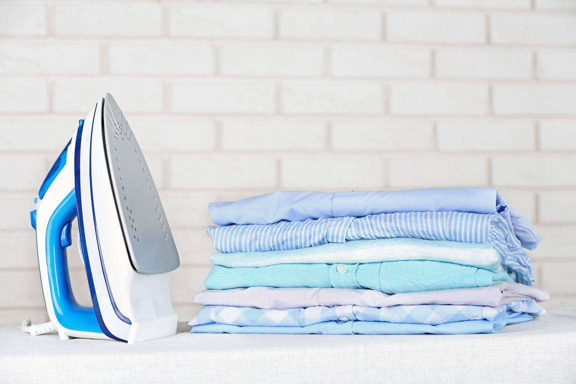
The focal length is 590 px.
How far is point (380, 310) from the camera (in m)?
0.664
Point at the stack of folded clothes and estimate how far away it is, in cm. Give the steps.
Pixel: (370, 265)
Edges: (212, 270), (529, 259)
Size in pixels = sqrt((529 - 212)^2 + (270 - 259)^2) = 317 px
Real size: about 36.7 cm
Depth = focal length * real size / size in pixels = 590 * 36.7 / 317 = 68.3 cm
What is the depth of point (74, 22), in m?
0.935
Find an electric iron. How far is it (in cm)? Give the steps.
Pixel: (106, 235)
Edges: (94, 107), (120, 340)
Size in pixels = sqrt((120 - 94)^2 + (340 - 107)^2) = 234 px
Real size: about 27.3 cm
Depth = focal length * real size / size in pixels = 590 * 27.3 / 234 = 68.8 cm
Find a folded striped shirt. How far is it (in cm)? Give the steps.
Pixel: (367, 296)
Edges: (194, 299), (548, 296)
Size in pixels = sqrt((548 - 194)^2 + (299 - 296)^2) = 354 px
Real size: about 40.9 cm
Depth = focal length * real size / size in pixels = 590 * 40.9 / 354 = 68.2 cm
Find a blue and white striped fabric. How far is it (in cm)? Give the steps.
Pixel: (358, 314)
Edges: (188, 323), (542, 311)
Size in pixels = sqrt((542 - 188)^2 + (323 - 311)^2) = 354 px
Real size: about 40.4 cm
Depth = focal length * real size / size in pixels = 590 * 40.4 / 354 = 67.3 cm
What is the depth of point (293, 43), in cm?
95.8
